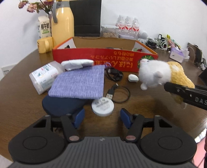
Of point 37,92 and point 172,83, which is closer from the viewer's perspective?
point 172,83

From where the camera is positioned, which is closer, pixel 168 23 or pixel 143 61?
pixel 143 61

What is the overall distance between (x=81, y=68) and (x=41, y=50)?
0.41 meters

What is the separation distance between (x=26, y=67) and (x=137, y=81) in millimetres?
422

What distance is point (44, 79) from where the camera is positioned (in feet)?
0.61

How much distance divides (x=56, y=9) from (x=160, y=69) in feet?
1.90

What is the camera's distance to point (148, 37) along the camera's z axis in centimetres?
71.4

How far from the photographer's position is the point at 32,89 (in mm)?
209

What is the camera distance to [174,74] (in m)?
0.15

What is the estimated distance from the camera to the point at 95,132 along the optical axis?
0.14 m

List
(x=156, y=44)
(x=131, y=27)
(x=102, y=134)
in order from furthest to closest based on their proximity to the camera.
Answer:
(x=156, y=44) > (x=131, y=27) > (x=102, y=134)

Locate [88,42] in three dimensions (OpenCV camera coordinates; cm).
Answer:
(-7.1, -21.8, 44.6)

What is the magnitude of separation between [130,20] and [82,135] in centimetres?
82.6

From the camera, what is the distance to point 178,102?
5.76 inches

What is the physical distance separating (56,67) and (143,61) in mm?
194

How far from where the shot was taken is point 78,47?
0.46m

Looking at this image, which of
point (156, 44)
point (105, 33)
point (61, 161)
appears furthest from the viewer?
point (156, 44)

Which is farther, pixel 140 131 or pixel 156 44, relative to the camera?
pixel 156 44

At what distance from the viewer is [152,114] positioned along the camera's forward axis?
171 mm

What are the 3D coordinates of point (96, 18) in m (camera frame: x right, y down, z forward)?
(-0.044, -0.455, 0.530)

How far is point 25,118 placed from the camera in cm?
14.0

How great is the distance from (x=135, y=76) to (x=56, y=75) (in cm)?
20.5

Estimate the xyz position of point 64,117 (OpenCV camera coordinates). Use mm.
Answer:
(-40, 33, 91)
